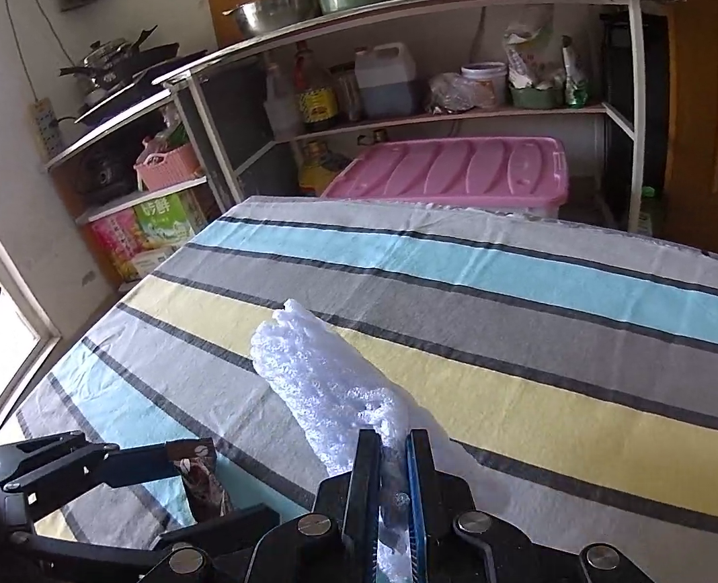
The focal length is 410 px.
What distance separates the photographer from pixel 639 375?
0.166 meters

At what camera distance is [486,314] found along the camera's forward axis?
230mm

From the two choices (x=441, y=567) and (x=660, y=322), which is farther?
(x=660, y=322)

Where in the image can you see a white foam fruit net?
(324, 390)

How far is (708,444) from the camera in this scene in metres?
0.125

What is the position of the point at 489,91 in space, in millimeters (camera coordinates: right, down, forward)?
(337, -548, 984)

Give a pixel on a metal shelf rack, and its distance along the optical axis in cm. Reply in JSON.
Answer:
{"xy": [458, 4], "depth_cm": 69.0}

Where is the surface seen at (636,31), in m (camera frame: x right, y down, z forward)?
(0.520, -0.535, 0.553)

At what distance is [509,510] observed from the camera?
13.8cm

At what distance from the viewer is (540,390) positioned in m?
0.179

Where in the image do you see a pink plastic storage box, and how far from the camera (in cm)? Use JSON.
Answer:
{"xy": [452, 168], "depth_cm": 88.3}

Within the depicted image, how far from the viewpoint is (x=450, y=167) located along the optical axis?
0.892 meters

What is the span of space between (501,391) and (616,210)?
1.108m

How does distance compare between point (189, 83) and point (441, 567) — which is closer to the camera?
point (441, 567)

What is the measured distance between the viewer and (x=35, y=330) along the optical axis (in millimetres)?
1208

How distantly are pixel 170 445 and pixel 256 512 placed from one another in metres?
0.069

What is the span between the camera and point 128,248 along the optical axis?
1370 mm

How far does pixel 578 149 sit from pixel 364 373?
3.924 feet

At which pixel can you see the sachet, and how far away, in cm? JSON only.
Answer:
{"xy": [200, 481], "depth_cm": 16.8}

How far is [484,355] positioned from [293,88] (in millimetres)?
1138

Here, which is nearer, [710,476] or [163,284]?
[710,476]
